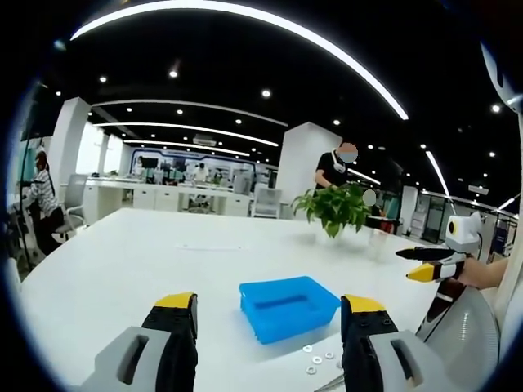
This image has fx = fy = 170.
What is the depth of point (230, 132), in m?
4.636
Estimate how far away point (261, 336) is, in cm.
21.3
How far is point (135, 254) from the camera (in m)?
0.382
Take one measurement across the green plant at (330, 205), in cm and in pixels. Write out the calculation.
Actual span ~ 23.5 cm
Endpoints: (328, 187), (335, 236)
Span in pixels = sqrt((335 - 328)**2 + (236 - 187)**2) = 49 px
